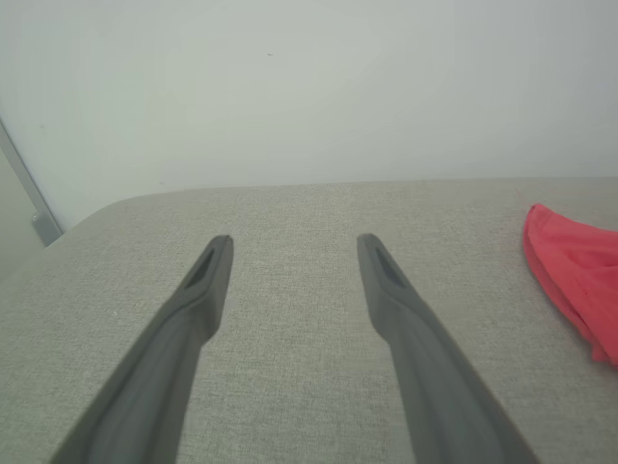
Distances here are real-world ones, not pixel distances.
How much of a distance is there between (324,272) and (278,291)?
43 millimetres

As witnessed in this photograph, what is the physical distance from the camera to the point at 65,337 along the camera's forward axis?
0.805ft

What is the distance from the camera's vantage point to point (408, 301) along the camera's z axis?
7.7 cm

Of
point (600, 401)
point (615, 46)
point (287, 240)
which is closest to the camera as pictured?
point (600, 401)

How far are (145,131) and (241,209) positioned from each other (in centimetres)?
37.7

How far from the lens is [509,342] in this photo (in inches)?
8.08

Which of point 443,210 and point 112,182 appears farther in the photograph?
point 112,182

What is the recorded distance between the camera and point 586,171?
587 millimetres

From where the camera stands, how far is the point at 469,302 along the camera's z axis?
234mm

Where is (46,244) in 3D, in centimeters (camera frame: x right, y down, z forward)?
(-64.8, 3.1, 75.0)

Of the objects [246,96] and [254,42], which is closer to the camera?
[254,42]

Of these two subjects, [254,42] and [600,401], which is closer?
[600,401]

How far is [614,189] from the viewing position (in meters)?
0.36

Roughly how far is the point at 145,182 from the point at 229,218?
42.2cm

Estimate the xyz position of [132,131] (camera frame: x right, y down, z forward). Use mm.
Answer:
(-359, -205, 622)

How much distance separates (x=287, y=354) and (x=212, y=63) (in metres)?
0.52

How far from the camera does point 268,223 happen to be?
1.165 feet

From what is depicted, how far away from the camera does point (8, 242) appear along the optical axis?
66.2 centimetres

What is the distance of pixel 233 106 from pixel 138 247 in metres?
0.35

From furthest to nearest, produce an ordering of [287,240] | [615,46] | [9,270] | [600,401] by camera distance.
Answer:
[9,270]
[615,46]
[287,240]
[600,401]

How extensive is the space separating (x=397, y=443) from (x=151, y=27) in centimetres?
66.0

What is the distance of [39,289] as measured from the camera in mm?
306

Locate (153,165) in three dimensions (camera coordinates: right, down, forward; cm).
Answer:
(-33.5, -14.3, 66.2)
